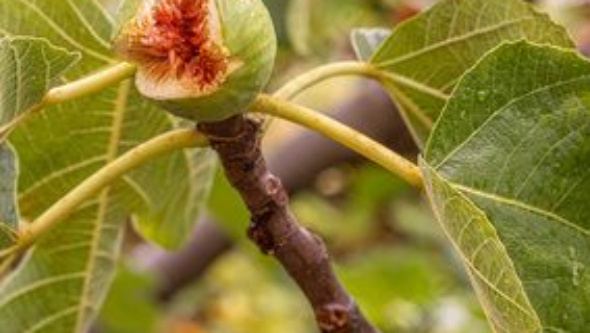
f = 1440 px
gripper opening for the leaf petiole at 106,180: 0.5cm
the leaf petiole at 106,180 major axis length: 6.1cm
